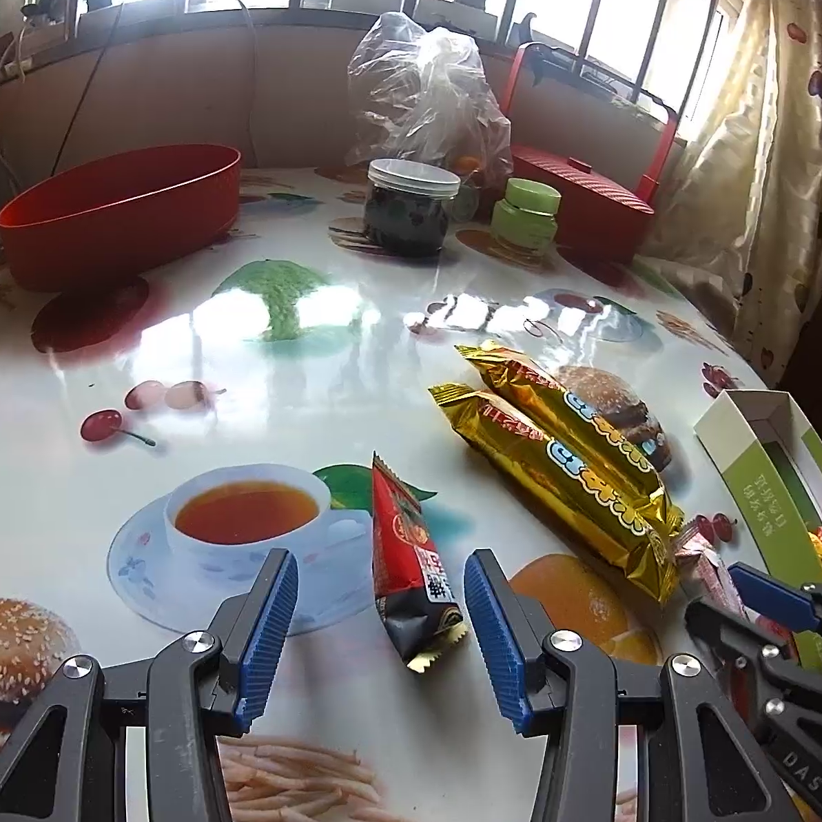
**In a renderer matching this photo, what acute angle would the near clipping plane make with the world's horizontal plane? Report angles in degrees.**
45°

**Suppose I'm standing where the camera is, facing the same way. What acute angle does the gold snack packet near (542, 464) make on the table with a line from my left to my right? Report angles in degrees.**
41°

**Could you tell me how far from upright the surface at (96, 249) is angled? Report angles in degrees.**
1°

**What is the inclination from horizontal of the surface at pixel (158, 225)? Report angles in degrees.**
89°

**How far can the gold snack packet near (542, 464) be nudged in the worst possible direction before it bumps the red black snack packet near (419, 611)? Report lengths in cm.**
4.7 centimetres

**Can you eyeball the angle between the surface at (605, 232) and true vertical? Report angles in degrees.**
2°

